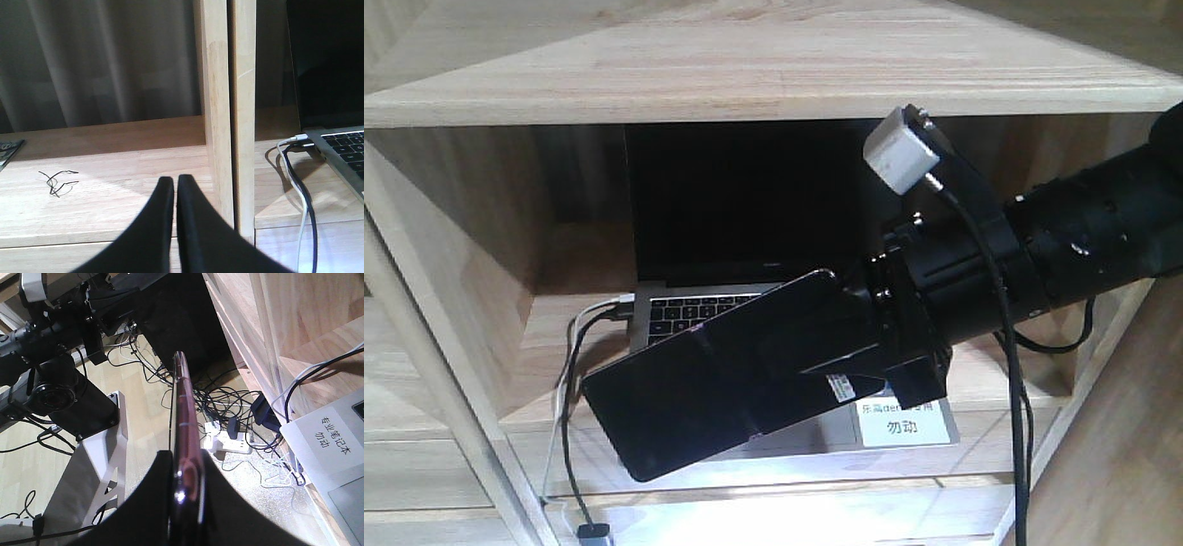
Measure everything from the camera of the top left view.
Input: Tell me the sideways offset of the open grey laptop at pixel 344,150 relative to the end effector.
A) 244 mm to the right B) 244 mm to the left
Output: A) 244 mm to the right
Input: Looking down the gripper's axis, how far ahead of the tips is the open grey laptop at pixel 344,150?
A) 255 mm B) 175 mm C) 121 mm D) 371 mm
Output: A) 255 mm
